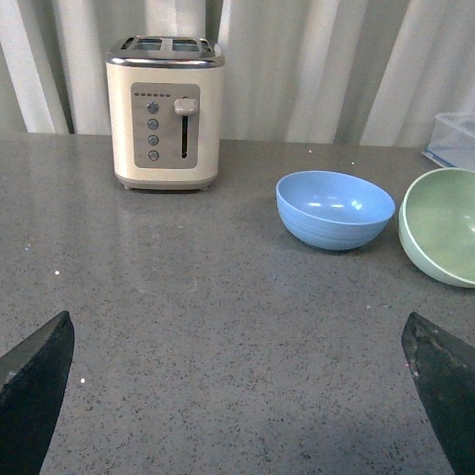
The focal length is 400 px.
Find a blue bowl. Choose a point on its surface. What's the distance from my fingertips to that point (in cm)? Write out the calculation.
Where the fingertips would meet: pixel (232, 326), depth ≈ 10.2 cm
Blue bowl: pixel (334, 212), depth ≈ 51.4 cm
Forward = object depth − fingertip depth = 51.4 − 10.2 = 41.2 cm
Right of the fingertips ≈ 17.0 cm
Down from the fingertips ≈ -6.2 cm
Distance = √(forward² + right² + down²) = √(41.2² + 17.0² + (-6.2)²) = 45.0 cm
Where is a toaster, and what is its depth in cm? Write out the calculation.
Location: (165, 79)
Edges: (110, 111), (220, 114)
Apparent size = √((220 − 110)² + (114 − 111)²) = 110 px
Physical size ≈ 14.2 cm
Depth = focal length × physical size / apparent size = 400 × 14.2 / 110 = 51.6 cm
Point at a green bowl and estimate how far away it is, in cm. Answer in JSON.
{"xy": [453, 217], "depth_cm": 49.0}
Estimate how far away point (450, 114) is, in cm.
74.5
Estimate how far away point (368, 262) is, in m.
0.445
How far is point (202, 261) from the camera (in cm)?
43.7
